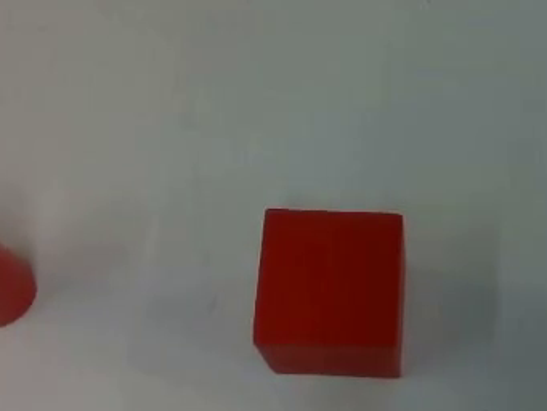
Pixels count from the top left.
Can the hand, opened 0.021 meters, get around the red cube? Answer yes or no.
no
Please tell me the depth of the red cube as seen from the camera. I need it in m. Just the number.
0.323
